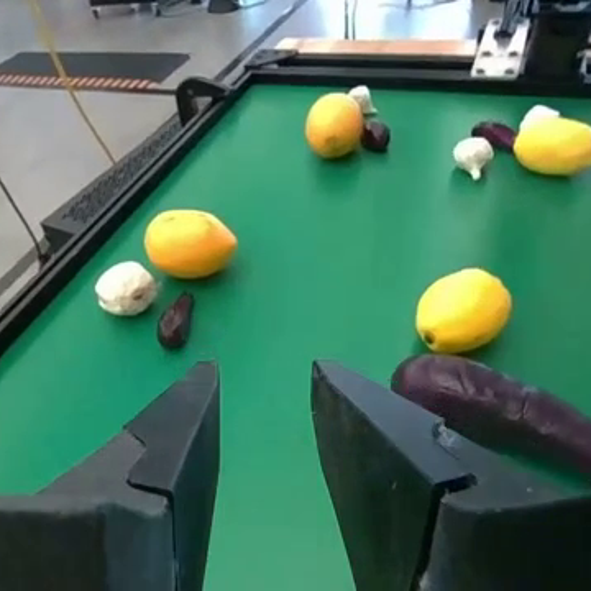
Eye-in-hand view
<question>Turning the camera which way, left or right, would fail to move the yellow fruit @ (x=465, y=302) toward the centre of the frame?</question>
<answer>left</answer>
<question>Would the whitish knobbly bulb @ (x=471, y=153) have to move rightward in the picture to reach its centre?</question>
<answer>no</answer>
<question>If the picture were flipped upside down, would the yellow fruit @ (x=465, y=302) be below the whitish knobbly bulb?</question>
<answer>no</answer>
<question>The yellow fruit @ (x=465, y=302) sits toward which compass direction, east or west, if this photo was taken with the camera level and looking north?</question>
<answer>east</answer>
